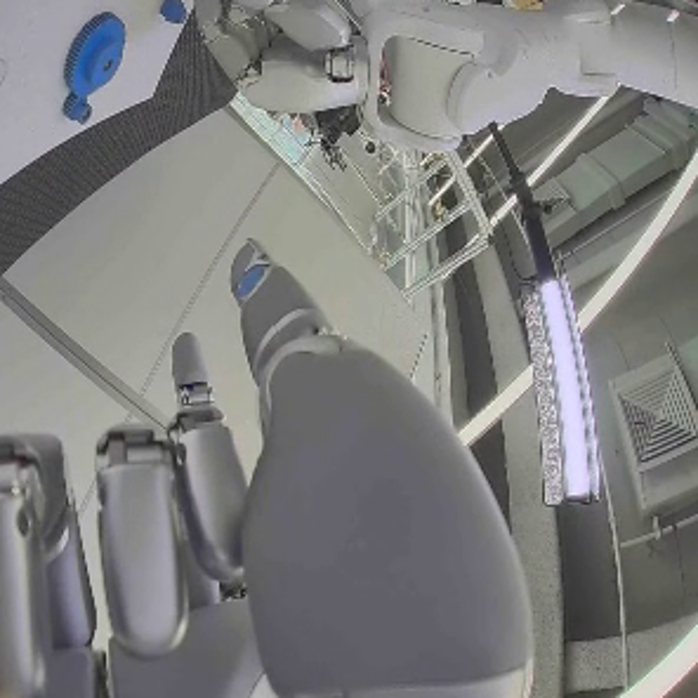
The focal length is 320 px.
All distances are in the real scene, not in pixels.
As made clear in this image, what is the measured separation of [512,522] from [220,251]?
7.024 ft

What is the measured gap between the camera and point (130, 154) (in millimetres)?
357

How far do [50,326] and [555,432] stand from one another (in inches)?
51.56

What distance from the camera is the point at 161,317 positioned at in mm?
951

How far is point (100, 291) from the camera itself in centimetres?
80.7

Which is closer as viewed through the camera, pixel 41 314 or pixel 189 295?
pixel 41 314

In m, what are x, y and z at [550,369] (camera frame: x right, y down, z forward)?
(0.418, 0.020, 0.607)

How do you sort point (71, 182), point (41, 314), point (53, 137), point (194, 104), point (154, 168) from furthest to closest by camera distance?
point (154, 168)
point (41, 314)
point (194, 104)
point (71, 182)
point (53, 137)

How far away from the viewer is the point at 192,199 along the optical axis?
1.030m

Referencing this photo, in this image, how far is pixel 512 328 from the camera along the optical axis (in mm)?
2511

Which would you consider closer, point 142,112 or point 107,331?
point 142,112

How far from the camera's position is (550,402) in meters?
0.583

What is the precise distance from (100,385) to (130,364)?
0.120 m

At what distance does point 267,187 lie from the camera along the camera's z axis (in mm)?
1223

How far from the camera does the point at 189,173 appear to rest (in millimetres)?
1021

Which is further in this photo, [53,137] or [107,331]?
[107,331]

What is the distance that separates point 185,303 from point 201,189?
13.94 inches

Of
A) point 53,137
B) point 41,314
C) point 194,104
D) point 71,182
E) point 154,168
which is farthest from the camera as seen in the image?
point 154,168

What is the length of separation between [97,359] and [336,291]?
3.212 ft

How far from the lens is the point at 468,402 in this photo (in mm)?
2569

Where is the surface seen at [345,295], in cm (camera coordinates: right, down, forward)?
(-1.3, -19.0, 144.8)

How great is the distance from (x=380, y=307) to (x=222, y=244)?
785 millimetres

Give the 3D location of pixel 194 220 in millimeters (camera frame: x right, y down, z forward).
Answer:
(-535, -390, 1036)
